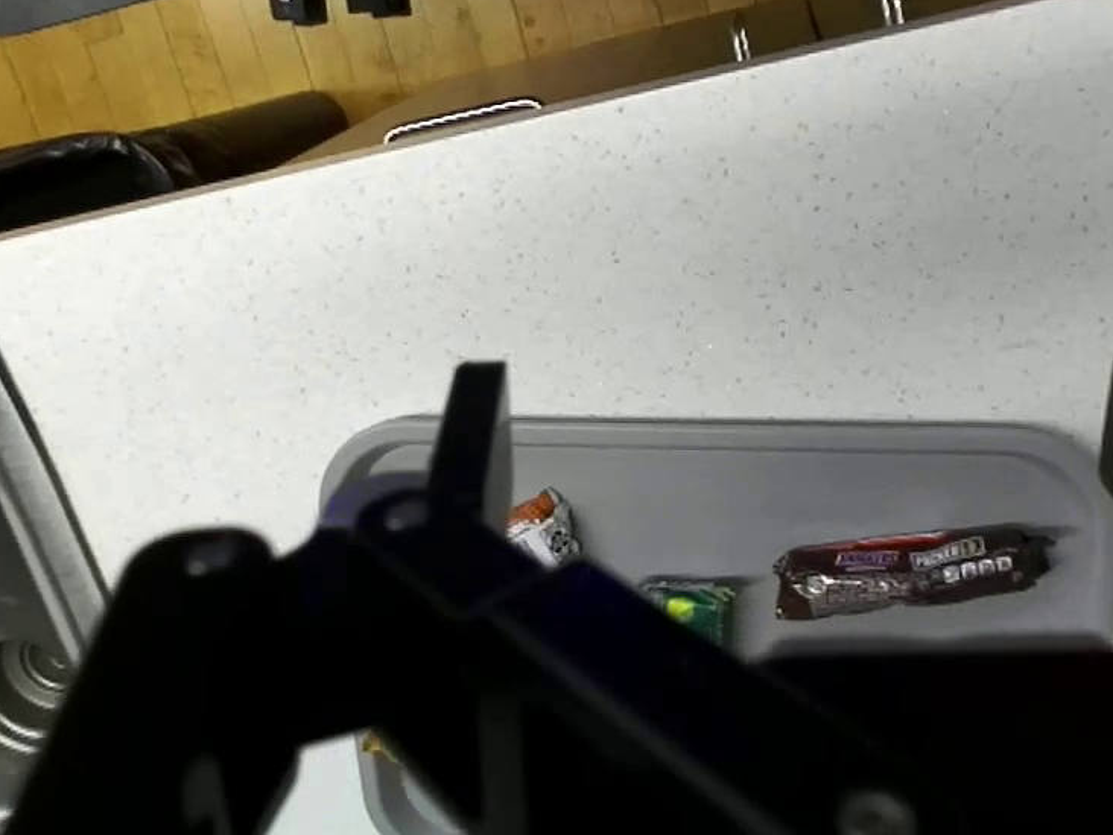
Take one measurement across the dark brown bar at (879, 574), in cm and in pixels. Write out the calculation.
Physical size: about 13.4 cm
Endpoints: (779, 586), (1049, 555)
Size in pixels = sqrt((1049 - 779)^2 + (586 - 555)^2) = 272 px
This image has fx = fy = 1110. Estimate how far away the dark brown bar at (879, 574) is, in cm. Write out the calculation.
Distance = focal length * physical size / size in pixels = 1110 * 13.4 / 272 = 54.7 cm
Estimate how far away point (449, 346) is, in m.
0.59
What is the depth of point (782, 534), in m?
0.59
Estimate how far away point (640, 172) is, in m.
0.54
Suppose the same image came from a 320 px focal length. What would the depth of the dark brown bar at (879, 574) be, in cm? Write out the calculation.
Distance = focal length * physical size / size in pixels = 320 * 13.4 / 272 = 15.8 cm
